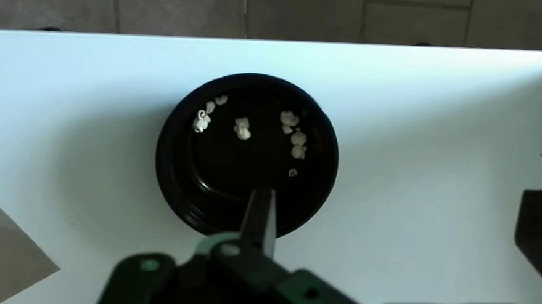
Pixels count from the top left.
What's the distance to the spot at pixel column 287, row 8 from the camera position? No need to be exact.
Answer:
114 centimeters
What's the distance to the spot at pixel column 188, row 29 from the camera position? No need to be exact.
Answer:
114 centimeters
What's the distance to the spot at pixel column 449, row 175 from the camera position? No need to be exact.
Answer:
54 centimeters
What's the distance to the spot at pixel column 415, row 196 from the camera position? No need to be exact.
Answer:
55 centimeters
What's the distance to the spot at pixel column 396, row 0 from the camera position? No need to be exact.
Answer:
116 centimeters
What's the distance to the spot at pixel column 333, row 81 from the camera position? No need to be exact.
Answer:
48 centimeters
